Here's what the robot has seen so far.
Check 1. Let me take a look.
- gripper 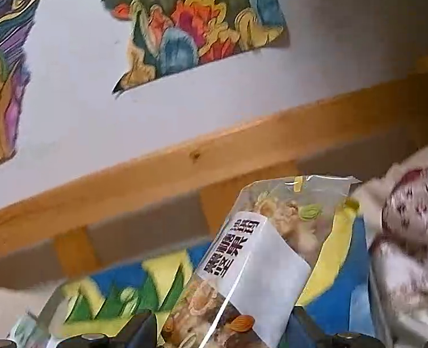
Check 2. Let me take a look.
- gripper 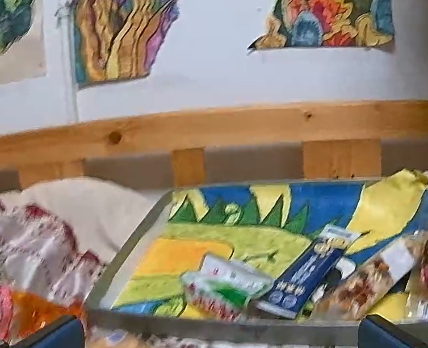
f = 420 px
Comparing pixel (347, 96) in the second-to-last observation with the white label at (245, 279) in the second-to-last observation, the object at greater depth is pixel (347, 96) in the second-to-last observation.
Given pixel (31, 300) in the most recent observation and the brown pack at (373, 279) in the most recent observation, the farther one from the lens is pixel (31, 300) in the most recent observation.
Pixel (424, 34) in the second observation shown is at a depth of 61.3 cm.
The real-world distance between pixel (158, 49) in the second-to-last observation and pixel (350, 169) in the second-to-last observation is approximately 28.3 cm.
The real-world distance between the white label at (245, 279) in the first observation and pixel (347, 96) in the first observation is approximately 39.3 cm.
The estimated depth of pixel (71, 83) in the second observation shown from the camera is 67.6 cm.
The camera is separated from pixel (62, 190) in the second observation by 60.6 cm.
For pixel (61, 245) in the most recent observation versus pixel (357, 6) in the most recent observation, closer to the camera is pixel (61, 245) in the most recent observation.
